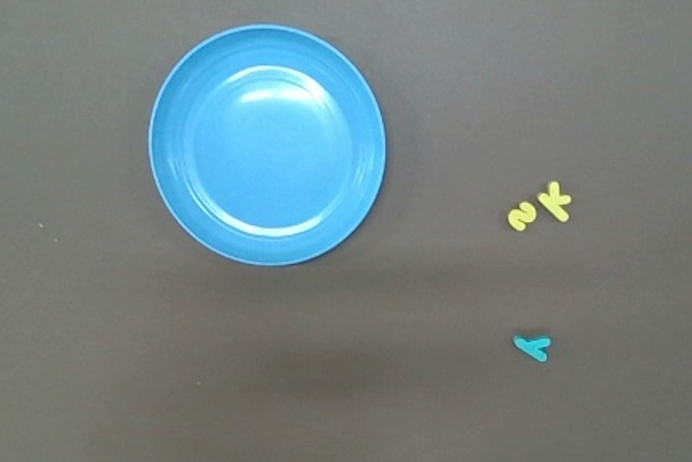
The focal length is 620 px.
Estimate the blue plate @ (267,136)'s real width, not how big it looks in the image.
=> roughly 19.5cm
